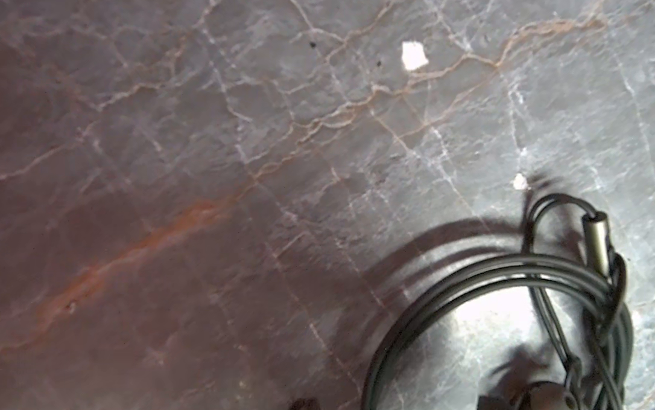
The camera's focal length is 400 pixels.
| depth of pixel (550, 214) | 10.6 cm |
| viewer distance to pixel (648, 27) | 9.6 cm |
| pixel (146, 373) range from camera | 12.1 cm |
| depth of pixel (144, 194) | 11.3 cm |
| pixel (379, 153) depth from viewpoint | 10.7 cm |
| pixel (242, 10) camera range | 10.4 cm |
| pixel (548, 29) distance from lens | 9.8 cm |
